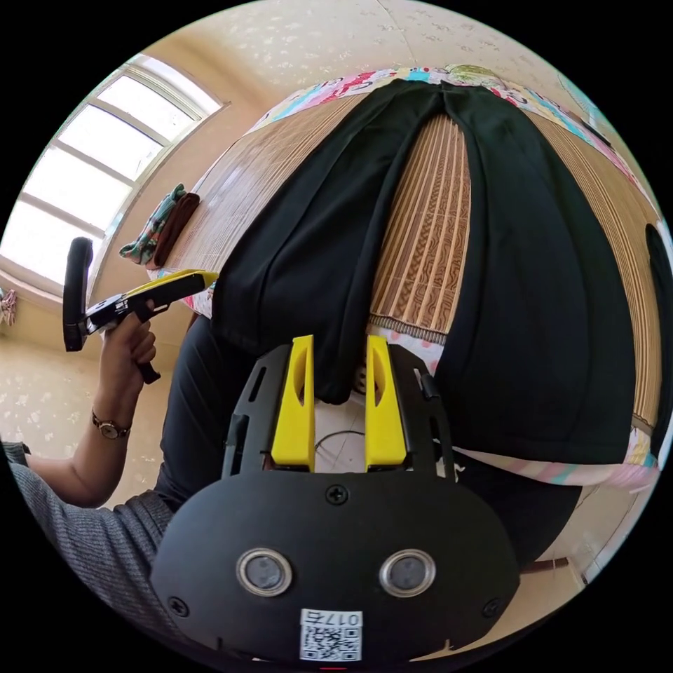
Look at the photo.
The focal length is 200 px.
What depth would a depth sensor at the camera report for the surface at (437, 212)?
about 176 mm
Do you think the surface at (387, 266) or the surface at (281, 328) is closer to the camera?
the surface at (387, 266)
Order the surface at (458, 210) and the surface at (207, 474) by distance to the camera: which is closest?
the surface at (458, 210)
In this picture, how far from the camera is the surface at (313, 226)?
about 221 mm
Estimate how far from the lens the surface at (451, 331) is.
about 145 mm
